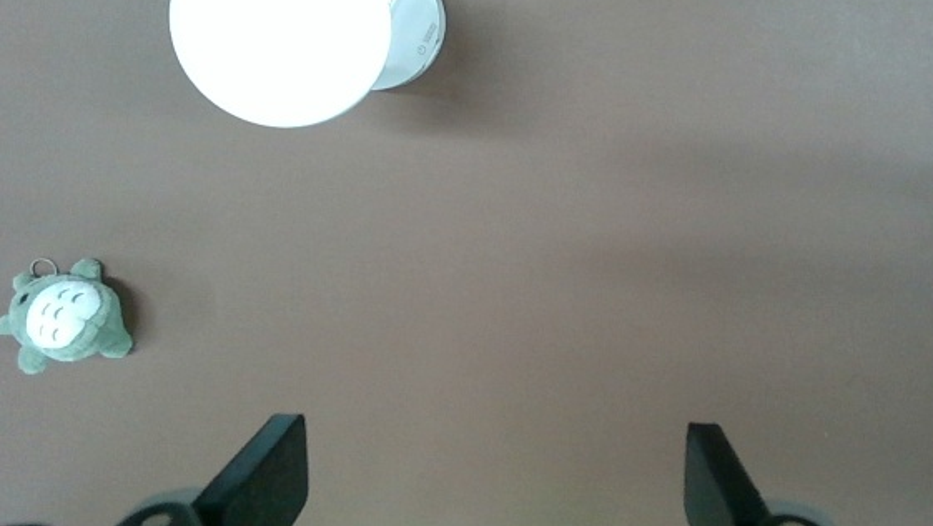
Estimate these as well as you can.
gripper pushed 5 inches where it points... still short of the lamp at (296, 20)? Yes or no? Yes
teleop check: sideways distance from claw to the lamp at (296, 20), in inches? A rough figure will do. Number only. Use signs: + is left. +5
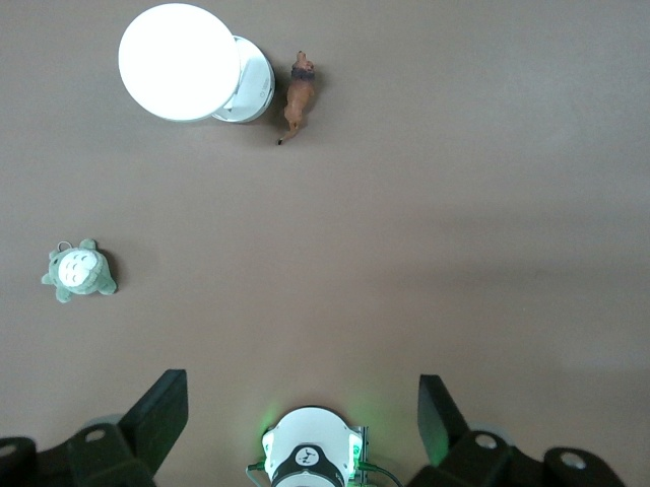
gripper pushed 4.1 inches where it points... still short of the lamp at (186, 68)? Yes or no? Yes
teleop check: sideways distance from claw to the lamp at (186, 68), in inches? A rough figure will do. Number only. Positive means left. +5
